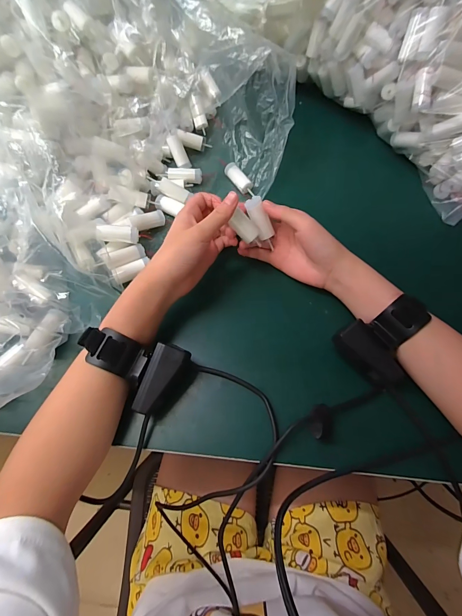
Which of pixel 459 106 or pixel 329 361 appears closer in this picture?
pixel 329 361

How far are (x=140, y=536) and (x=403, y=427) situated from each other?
494mm

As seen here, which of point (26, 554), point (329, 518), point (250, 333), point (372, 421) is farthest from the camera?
point (329, 518)

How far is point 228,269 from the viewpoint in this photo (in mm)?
385

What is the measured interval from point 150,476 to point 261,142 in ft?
2.049

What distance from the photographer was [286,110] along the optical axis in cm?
39.5

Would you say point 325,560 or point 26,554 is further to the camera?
point 325,560

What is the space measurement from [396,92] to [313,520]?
63.9cm

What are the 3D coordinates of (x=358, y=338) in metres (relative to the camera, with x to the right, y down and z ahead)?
(0.128, 0.031, 0.300)

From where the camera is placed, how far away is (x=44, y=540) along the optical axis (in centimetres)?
22.2

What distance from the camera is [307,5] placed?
1.380 ft

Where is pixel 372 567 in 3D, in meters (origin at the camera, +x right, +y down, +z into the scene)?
(0.205, 0.376, 0.431)

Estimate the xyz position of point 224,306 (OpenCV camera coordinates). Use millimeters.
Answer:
(-8, -2, 373)

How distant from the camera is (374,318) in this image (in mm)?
313

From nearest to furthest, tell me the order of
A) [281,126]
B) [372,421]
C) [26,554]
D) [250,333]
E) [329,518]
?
[26,554], [372,421], [250,333], [281,126], [329,518]

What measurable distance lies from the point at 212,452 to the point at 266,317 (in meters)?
0.161

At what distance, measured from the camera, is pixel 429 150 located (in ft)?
1.369

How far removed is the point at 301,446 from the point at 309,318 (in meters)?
0.139

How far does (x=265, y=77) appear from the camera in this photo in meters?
0.400

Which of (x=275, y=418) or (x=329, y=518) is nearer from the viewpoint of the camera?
(x=275, y=418)

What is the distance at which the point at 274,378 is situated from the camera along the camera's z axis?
0.325 meters

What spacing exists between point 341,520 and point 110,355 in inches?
17.58

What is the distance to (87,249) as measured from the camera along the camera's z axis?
0.369 meters
